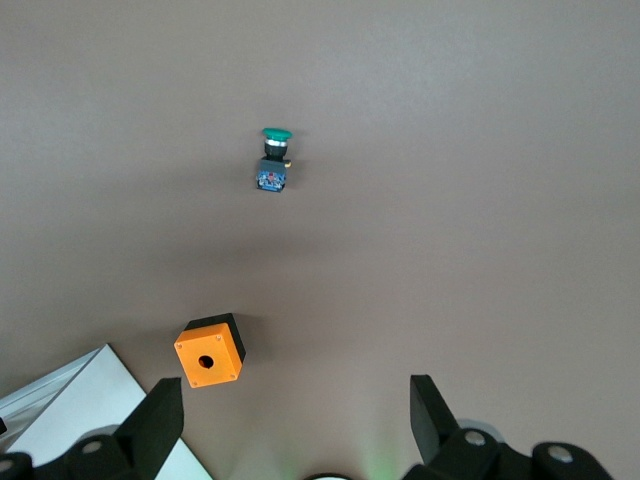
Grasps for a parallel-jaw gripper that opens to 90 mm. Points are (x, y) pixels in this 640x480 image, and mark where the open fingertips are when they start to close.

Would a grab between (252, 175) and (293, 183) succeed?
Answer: Yes

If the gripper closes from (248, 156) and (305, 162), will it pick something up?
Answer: Yes

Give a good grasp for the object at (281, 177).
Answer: [[255, 155], [298, 163]]

